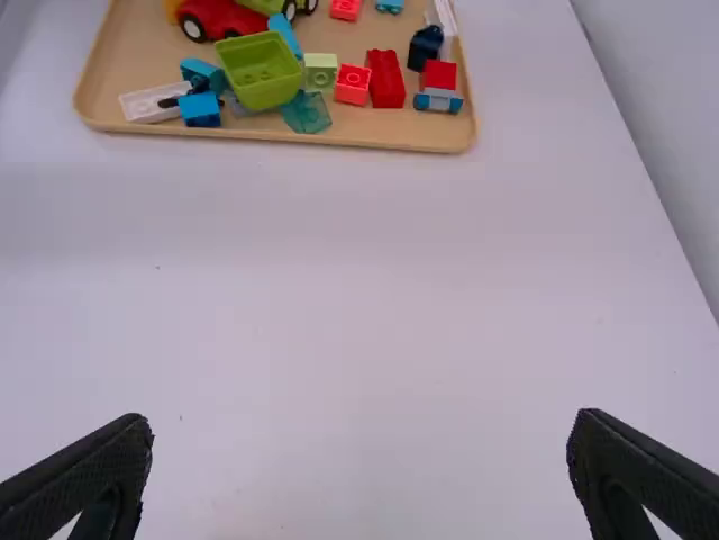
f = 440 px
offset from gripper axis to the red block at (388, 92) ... 2.4cm right, 4.5cm up
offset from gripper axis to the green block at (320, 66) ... 4.1cm left, 6.9cm up
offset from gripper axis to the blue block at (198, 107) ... 14.2cm left, 3.8cm up
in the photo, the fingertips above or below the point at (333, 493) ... above
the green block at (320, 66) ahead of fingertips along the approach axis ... 39.1cm
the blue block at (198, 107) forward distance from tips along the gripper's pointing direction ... 33.1cm
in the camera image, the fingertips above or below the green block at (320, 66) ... below
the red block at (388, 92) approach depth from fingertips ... 39.6cm
